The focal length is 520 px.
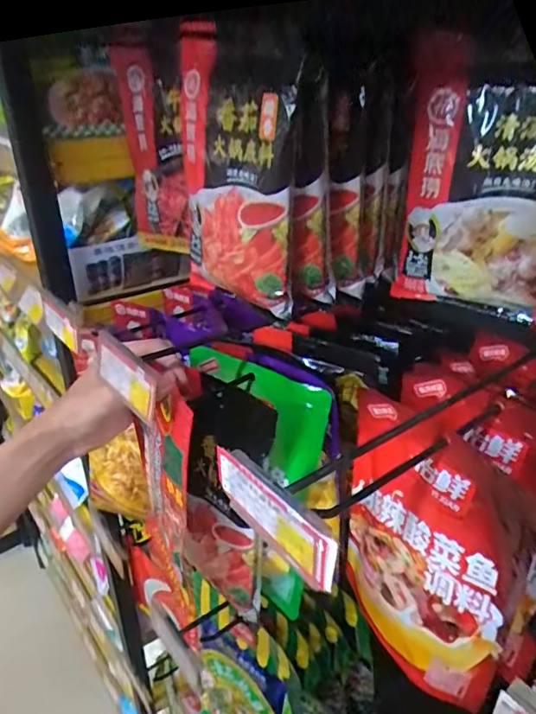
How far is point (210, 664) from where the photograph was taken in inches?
27.11

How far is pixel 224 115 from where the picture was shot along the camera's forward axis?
1.505 feet

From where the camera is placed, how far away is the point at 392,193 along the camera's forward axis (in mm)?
515

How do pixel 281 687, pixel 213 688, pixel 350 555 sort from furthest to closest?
pixel 213 688 > pixel 281 687 > pixel 350 555

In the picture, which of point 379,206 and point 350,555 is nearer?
point 379,206

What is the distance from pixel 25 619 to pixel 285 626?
1.237 m

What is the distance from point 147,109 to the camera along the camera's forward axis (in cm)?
62.5

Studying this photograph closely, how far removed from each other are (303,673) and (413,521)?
0.994 ft

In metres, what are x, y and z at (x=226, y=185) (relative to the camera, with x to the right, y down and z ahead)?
(-0.037, -0.153, 0.464)

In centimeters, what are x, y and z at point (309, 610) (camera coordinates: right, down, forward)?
(4.9, 30.5, 62.5)

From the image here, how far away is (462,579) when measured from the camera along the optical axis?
16.37 inches

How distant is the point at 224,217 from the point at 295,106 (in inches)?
4.51

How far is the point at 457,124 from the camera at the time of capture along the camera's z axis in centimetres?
45.4

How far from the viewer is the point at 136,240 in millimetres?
655

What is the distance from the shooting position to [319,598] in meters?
0.635

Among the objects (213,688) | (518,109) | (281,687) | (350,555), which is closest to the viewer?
(518,109)

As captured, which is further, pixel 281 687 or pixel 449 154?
pixel 281 687

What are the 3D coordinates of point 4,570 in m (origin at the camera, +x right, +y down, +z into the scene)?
(-0.858, 0.697, 1.698)

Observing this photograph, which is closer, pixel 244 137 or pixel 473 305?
pixel 244 137

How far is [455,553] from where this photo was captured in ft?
1.360

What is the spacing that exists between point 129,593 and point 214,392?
605mm

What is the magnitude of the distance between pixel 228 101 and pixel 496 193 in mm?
244

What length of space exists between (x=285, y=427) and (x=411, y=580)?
6.80 inches
